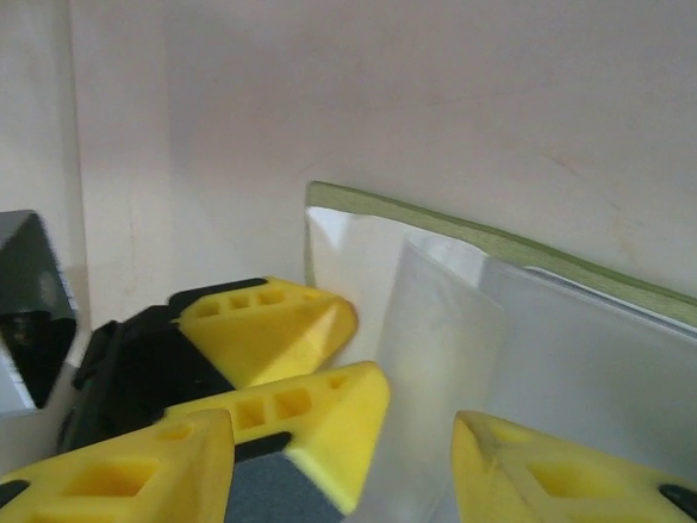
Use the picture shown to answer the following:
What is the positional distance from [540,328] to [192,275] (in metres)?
0.24

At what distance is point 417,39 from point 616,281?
92mm

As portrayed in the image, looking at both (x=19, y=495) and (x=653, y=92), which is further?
(x=653, y=92)

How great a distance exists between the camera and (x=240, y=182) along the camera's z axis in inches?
9.57

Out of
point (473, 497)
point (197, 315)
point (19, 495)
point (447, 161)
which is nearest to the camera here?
point (19, 495)

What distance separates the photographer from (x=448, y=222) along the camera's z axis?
0.14 metres

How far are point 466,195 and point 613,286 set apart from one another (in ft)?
0.15

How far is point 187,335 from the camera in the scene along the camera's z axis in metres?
0.16

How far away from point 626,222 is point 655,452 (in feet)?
0.17

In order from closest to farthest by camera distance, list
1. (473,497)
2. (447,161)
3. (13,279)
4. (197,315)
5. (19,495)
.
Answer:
(19,495)
(473,497)
(13,279)
(447,161)
(197,315)

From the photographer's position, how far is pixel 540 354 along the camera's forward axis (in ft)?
0.41

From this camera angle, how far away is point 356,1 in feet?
0.54

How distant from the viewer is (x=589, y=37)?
0.357ft

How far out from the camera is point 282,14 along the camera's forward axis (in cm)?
20.1

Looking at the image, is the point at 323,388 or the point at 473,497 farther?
the point at 323,388

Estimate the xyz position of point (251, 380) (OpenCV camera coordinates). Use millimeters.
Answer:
(-36, 45, 175)

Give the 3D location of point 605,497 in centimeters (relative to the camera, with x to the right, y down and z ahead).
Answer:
(3.7, 3.3, 6.6)

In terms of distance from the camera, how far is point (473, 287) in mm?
138

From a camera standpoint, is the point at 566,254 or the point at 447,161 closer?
the point at 566,254

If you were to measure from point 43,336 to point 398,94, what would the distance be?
128mm

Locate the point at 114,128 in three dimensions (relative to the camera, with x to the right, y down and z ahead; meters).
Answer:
(-0.214, -0.122, 0.422)

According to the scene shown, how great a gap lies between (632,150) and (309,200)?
0.12m

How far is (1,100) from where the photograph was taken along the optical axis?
51.9 cm
